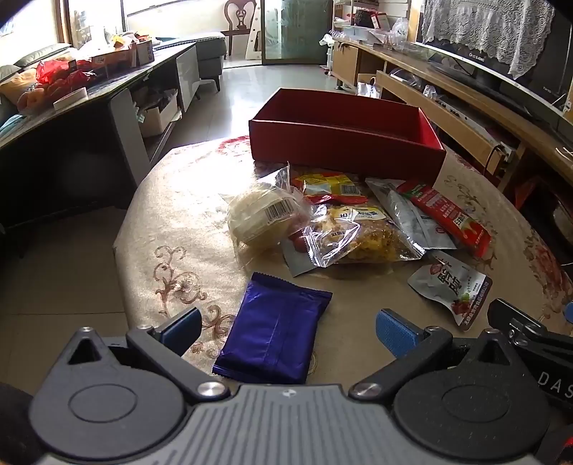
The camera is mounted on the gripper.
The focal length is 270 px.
(1) how far is pixel (249, 344) from pixel (131, 221) in real life
Report lengths in centimeters. Number only.
Solution: 23.4
(2) What's the camera depth reading for pixel (107, 163), in centimeters? Number only.
Solution: 47.0
(3) depth from camera for pixel (466, 91)
Report lengths in centimeters. Number only.
Solution: 48.4
